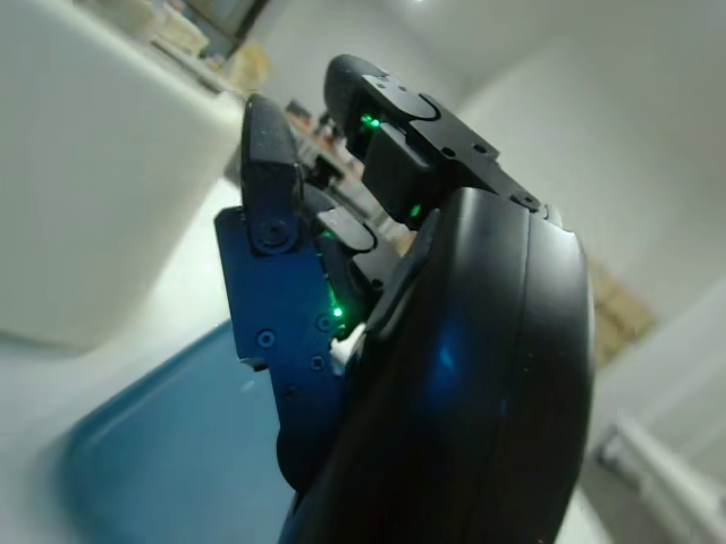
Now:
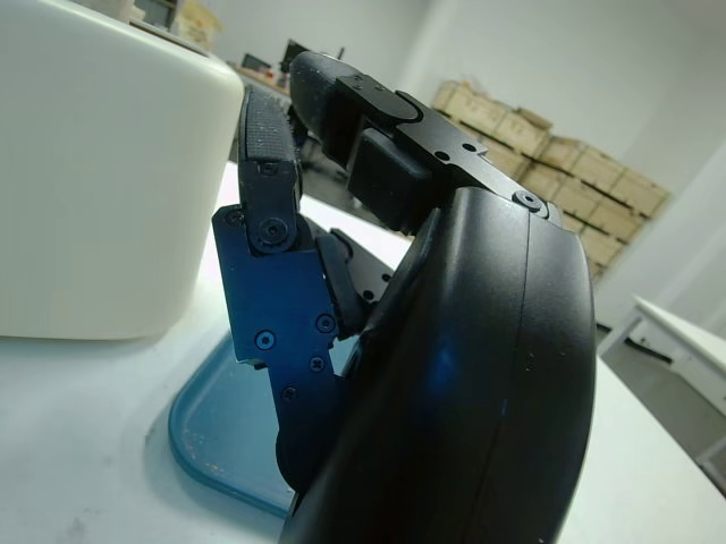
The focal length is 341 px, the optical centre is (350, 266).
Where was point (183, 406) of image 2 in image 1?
[93, 425]
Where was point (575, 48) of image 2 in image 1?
[590, 164]
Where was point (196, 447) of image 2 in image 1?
[91, 475]
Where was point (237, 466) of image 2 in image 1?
[128, 509]
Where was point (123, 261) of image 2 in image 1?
[81, 257]
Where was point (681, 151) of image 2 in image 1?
[676, 279]
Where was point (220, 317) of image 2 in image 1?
[172, 338]
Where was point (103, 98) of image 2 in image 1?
[105, 100]
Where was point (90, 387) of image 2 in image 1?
[5, 379]
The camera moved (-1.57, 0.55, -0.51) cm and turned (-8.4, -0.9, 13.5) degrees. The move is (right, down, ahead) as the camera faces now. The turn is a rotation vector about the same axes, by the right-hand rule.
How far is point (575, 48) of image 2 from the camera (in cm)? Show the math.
Same point in image 1: (590, 164)
Lens distortion: small
Corrected for the turn = (590, 164) rotated by (8.4, 0.9, -13.5) degrees = (576, 45)
Parallax in y = 45 - 48 = -3 px, too small to triangulate
Estimated depth: about 290.0 cm
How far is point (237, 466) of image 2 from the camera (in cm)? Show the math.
Same point in image 1: (128, 509)
Lens distortion: small
Corrected for the turn = (128, 509) rotated by (8.4, 0.9, -13.5) degrees = (206, 477)
Parallax in x = 206 - 237 = -31 px
Pixels from centre = 206 - 350 = -144 px
Depth = (focal length * move right - pixels from centre * move ahead) / parallax = (341 * (-1.57) - (-144) * (-0.51)) / (-31) = (-535.37 - 73.44) / (-31) = -608.81 / (-31) = 19.6 cm
